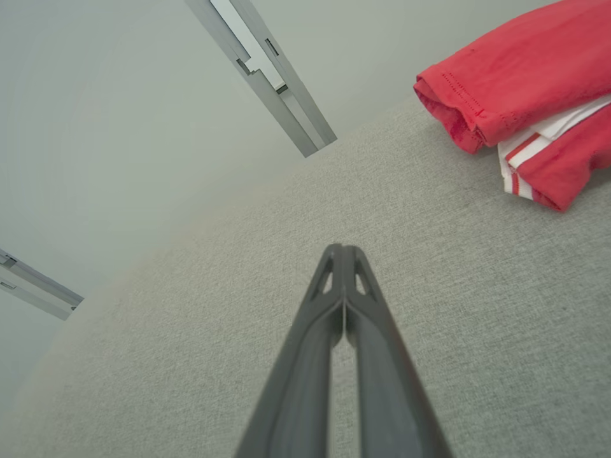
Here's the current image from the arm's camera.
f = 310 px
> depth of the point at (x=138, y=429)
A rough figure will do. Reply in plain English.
Approximately 270 mm.
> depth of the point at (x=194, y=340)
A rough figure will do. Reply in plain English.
Approximately 298 mm.
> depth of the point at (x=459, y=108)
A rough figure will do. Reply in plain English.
Approximately 211 mm.
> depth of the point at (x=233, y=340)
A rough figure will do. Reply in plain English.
Approximately 264 mm.
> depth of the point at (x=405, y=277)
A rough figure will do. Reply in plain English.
Approximately 202 mm.
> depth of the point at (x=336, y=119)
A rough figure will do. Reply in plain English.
Approximately 711 mm.
